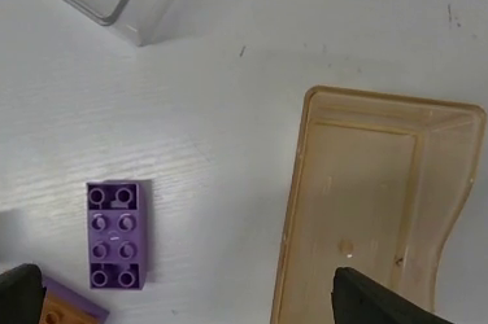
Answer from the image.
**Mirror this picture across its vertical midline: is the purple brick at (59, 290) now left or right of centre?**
right

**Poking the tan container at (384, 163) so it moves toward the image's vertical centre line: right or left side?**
right

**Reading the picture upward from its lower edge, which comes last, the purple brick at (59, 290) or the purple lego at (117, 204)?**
the purple lego

